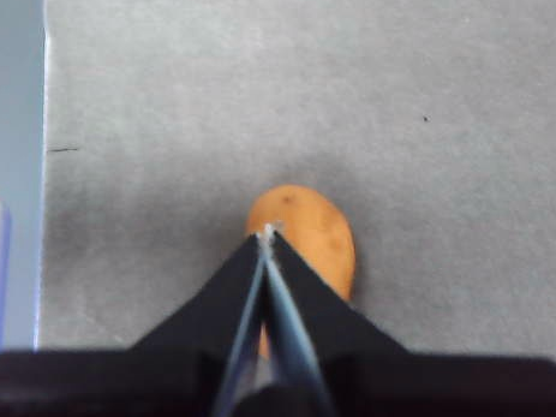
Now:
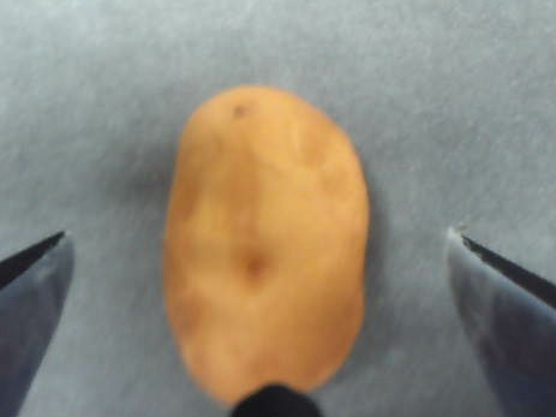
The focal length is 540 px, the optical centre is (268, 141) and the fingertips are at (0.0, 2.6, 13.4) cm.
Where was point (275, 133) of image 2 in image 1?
[306, 213]
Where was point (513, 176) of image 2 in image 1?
[447, 252]
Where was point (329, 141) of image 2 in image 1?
[335, 220]
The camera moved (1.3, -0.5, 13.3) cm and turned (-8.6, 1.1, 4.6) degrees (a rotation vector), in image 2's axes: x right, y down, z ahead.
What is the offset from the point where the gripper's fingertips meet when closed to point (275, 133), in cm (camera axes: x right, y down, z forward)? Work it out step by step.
In image 1: (306, 213)
Lens distortion: small, but the shift is too small to rely on once the turn is undone
Depth by eye ≈ 14.8 cm
Right of the camera = (x - centre x) * depth / focal length = (275 - 268) * 14.8 / 540 = 0.2 cm
Down from the camera = (y - centre y) * depth / focal length = (133 - 141) * 14.8 / 540 = -0.2 cm
Offset = (right, down, depth) - fingertips = (0.2, -0.2, 14.8) - (0.0, 2.6, 13.4) = (0.2, -2.8, 1.4) cm
Between the fingers? no
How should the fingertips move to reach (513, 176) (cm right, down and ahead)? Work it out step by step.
In image 1: (447, 252)
Lens distortion: small
Corrected for the turn = (447, 252) rotated by (8.6, -1.1, -4.6) degrees = (438, 155)
Parallax in x = 438 - 513 = -75 px
Pixels from centre = 438 - 268 = 170 px
Depth = (focal length * move right - pixels from centre * move ahead) / parallax = (540 * 1.3 - 170 * 13.3) / (-75) = (702 - 2261) / (-75) = -1559 / (-75) = 20.8 cm
Right of the camera = (x - centre x) * depth / focal length = (513 - 268) * 20.8 / 540 = 9.4 cm
Down from the camera = (y - centre y) * depth / focal length = (176 - 141) * 20.8 / 540 = 1.3 cm
Offset = (right, down, depth) - fingertips = (9.4, 1.3, 20.8) - (0.0, 2.6, 13.4) = (9.4, -1.3, 7.4) cm
Between the fingers? no
